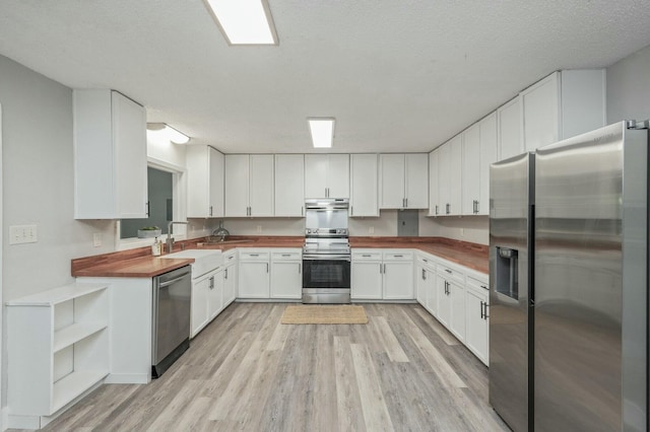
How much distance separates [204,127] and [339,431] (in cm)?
322

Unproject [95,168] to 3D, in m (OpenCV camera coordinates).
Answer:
(-1.91, -0.39, 2.54)

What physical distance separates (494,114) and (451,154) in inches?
43.5

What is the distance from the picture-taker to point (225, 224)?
5.39m

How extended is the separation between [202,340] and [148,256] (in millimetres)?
1117

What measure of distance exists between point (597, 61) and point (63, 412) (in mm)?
4310

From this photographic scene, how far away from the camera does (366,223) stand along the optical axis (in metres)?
5.28

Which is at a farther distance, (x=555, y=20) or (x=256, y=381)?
(x=256, y=381)

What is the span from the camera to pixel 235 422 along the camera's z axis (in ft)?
6.52

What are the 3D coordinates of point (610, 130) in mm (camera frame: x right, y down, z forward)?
(1179, -354, 1255)

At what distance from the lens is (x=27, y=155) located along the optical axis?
2.12 m

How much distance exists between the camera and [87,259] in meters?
2.61

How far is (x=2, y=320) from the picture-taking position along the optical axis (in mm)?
1940

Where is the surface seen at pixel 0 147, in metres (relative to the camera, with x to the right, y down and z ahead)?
(-2.01, -0.42, 1.88)

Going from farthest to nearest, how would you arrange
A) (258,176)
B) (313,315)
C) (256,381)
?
(258,176) → (313,315) → (256,381)

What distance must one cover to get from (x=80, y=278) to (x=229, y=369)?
144 cm

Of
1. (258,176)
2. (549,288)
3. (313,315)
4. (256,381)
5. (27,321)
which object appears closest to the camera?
(549,288)

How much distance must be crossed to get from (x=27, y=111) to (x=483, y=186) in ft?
12.6

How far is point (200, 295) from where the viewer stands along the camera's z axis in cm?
334

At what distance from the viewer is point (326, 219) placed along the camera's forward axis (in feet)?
16.7

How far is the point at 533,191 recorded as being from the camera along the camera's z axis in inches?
66.9

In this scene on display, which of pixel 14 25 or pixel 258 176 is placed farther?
pixel 258 176

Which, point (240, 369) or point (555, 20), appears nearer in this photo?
point (555, 20)
